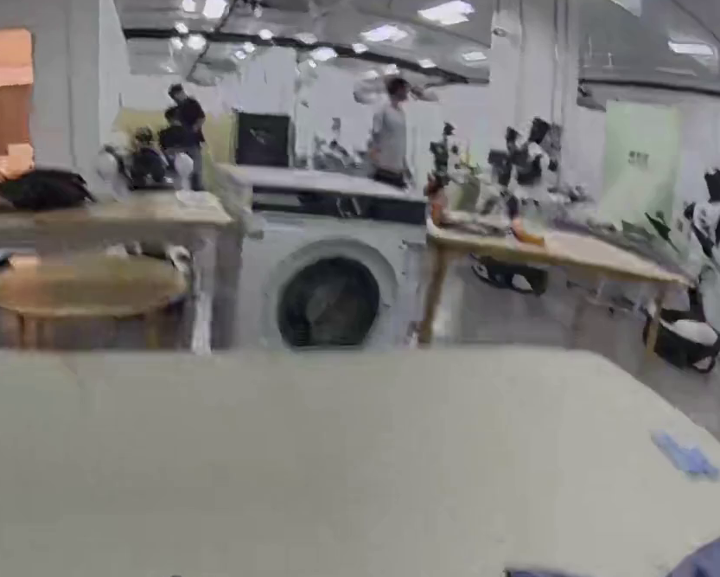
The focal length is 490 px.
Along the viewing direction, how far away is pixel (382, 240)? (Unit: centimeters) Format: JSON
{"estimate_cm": 153.8}
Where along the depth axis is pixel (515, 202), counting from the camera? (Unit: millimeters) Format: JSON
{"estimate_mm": 4613}
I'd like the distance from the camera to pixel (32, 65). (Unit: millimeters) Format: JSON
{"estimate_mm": 4663}
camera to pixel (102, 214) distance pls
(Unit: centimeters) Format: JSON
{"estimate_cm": 129.2}
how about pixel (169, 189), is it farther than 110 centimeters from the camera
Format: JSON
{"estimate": true}
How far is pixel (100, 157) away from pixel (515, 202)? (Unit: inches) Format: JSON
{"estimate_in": 141.9}
